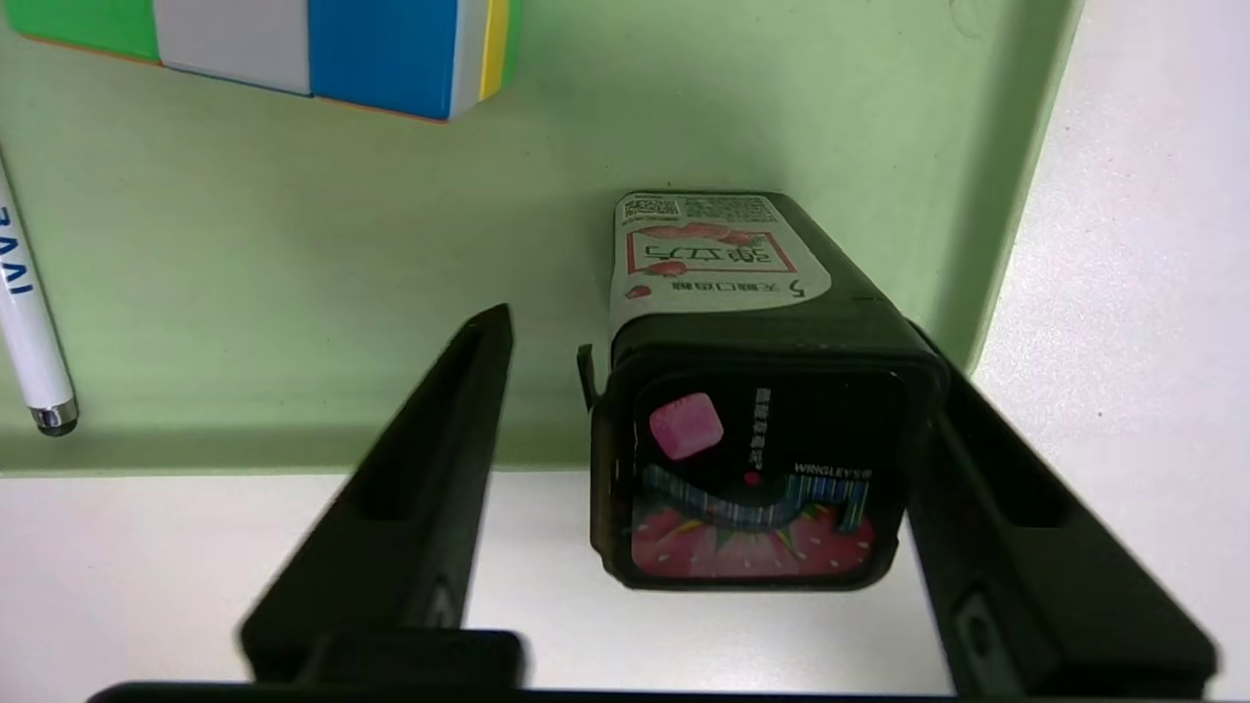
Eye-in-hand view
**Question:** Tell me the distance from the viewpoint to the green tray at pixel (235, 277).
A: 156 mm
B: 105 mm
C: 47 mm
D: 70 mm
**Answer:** A

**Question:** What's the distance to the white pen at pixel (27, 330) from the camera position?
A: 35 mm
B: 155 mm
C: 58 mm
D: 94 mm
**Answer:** B

